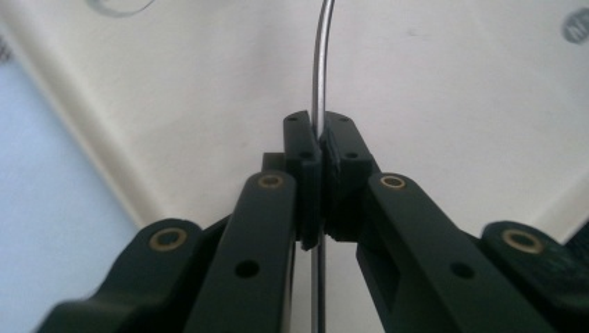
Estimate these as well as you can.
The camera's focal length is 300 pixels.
<question>The tray floor located at (x=450, y=90) vs pixel (x=81, y=157): how much deeper into the scene is the first? Round it.</question>
<answer>4cm.</answer>
<question>How much distance lies between pixel (x=345, y=156) and pixel (x=81, y=157), point to point? Round it.</question>
<answer>10cm.</answer>
<question>If you stretched a string from pixel (x=325, y=115) straight to the tray floor located at (x=450, y=90), how long would it be? Round it.</question>
<answer>9cm.</answer>
<question>Need to know if pixel (x=359, y=24) is further from the camera than pixel (x=345, y=156). (yes/no)</question>
<answer>Yes.</answer>
